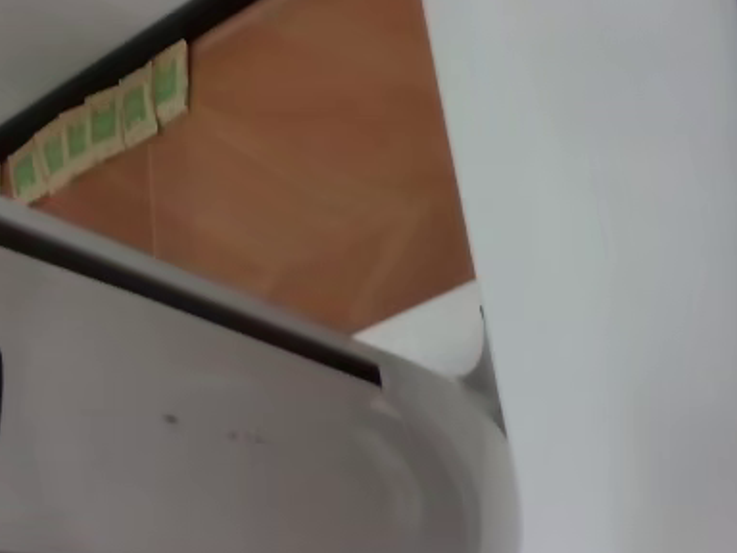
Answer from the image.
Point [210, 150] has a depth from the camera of 1.44 meters.
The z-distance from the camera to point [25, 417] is 0.45 meters.
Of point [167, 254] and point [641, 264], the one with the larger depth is point [167, 254].
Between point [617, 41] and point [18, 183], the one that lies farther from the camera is point [18, 183].
